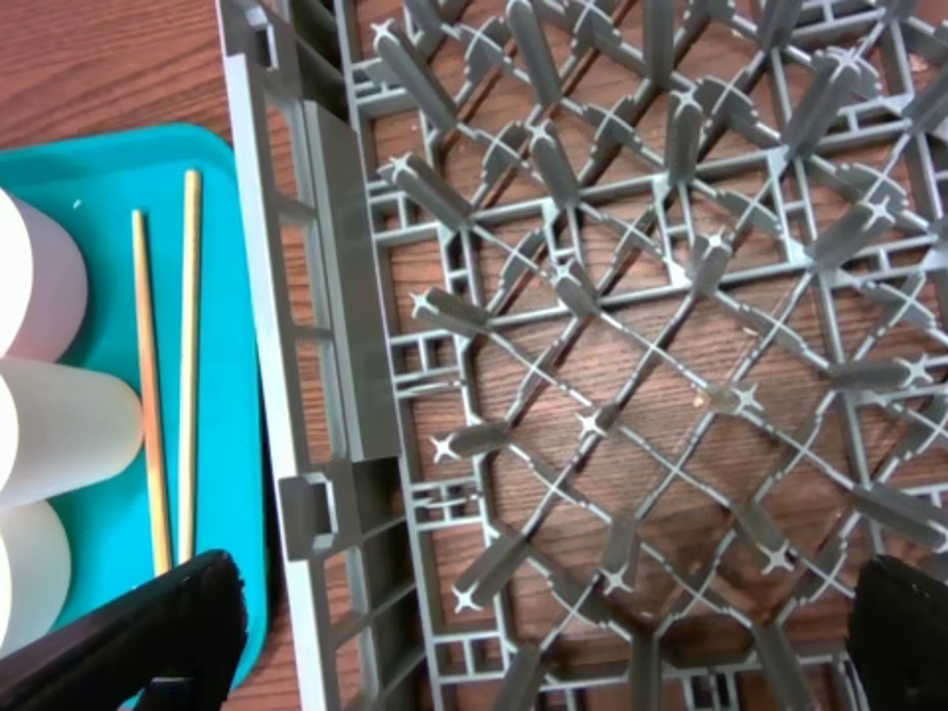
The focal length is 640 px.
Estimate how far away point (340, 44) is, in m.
0.329
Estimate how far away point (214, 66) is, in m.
0.360
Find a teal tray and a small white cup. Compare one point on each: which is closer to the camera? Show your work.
Teal tray: pixel (83, 178), depth: about 36.9 cm
Small white cup: pixel (30, 433), depth: about 27.0 cm
Comparison: 27.0 < 36.9
Closer: small white cup
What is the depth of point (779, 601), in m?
0.284
